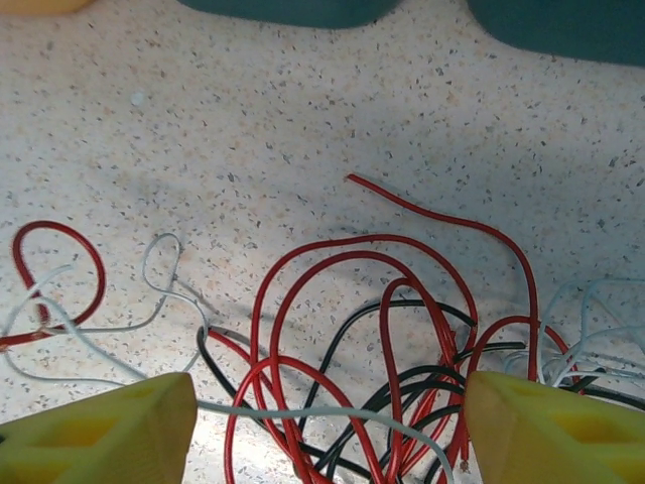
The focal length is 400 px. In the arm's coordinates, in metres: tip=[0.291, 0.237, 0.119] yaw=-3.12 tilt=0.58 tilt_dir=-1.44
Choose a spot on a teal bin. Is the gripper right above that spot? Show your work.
Teal bin: at (603, 30)
Going straight down, the gripper lands at: (344, 340)
Offset right in the picture ≈ 0.112 m
Offset up in the picture ≈ 0.133 m
Picture right, in the arm's axes = (cos(yaw), sin(yaw)) = (cos(-3.12), sin(-3.12)) = (-1.000, -0.022)
Picture up, in the arm's axes = (-sin(yaw), cos(yaw)) = (0.022, -1.000)
Move = offset right * picture right + offset up * picture up = 0.112 * (-1.000, -0.022) + 0.133 * (0.022, -1.000) = (-0.109, -0.135) m
Goal = tip + move = (0.291, 0.237) + (-0.109, -0.135) = (0.182, 0.102) m
Distance to move = sqrt((-0.109)^2 + (-0.135)^2) = 0.174 m
Lined up (within 0.02 m)? 0.174 >= 0.02, so no
